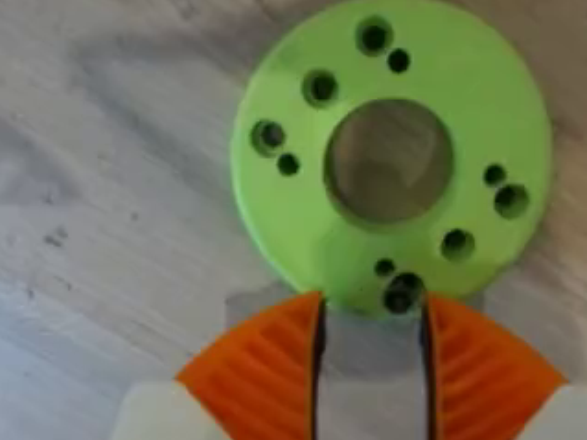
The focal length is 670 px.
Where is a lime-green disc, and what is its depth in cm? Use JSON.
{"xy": [391, 46], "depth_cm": 17.9}
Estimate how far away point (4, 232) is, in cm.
21.3
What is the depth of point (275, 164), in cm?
18.8
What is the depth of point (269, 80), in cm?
18.1
